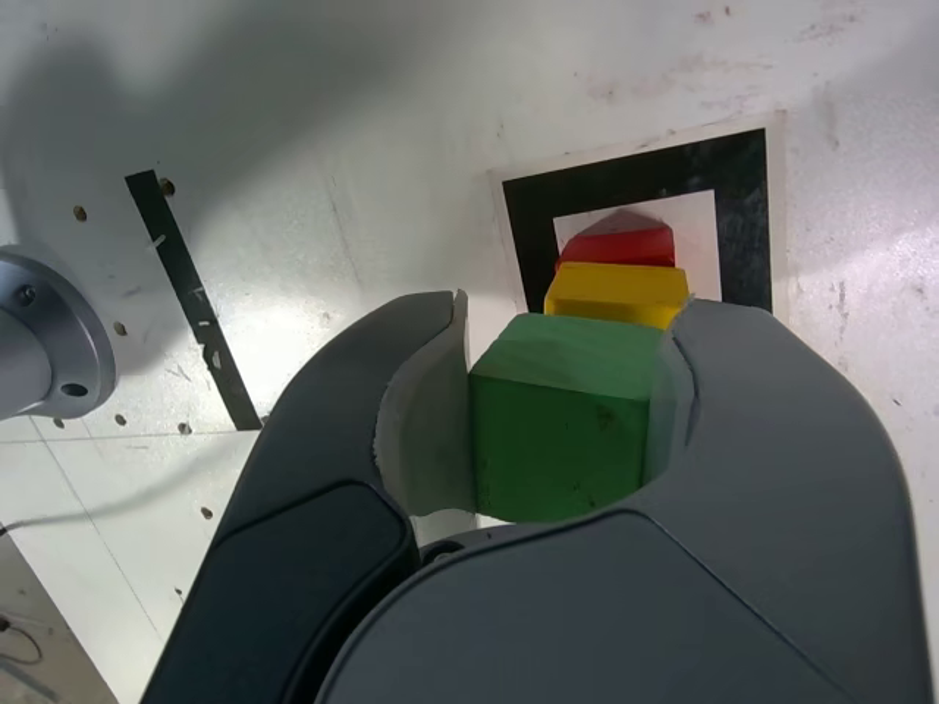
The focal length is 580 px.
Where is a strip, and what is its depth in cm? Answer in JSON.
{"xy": [170, 248], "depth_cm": 29.8}
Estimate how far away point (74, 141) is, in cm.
28.8
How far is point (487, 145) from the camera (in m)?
0.230
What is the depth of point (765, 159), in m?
0.204
